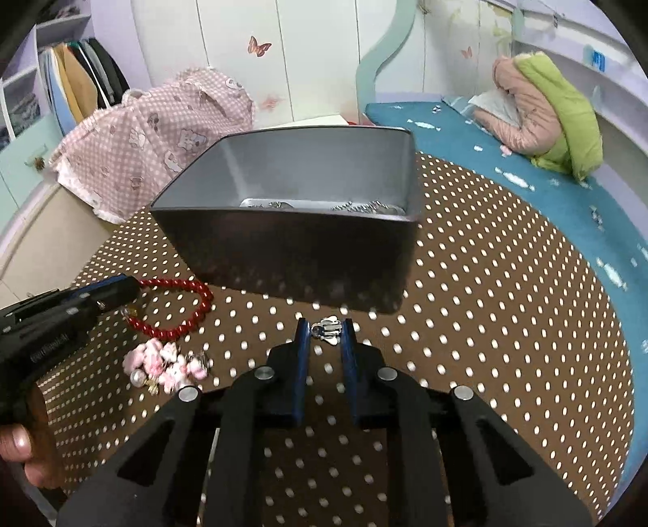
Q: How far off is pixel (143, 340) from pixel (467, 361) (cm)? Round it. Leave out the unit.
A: 20
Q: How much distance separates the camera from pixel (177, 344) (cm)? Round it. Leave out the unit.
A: 13
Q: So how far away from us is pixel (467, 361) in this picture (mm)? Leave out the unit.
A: 109
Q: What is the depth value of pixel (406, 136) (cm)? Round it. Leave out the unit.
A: 14
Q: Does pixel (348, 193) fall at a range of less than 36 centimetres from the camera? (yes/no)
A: Yes
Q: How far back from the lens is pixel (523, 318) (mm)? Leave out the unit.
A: 116
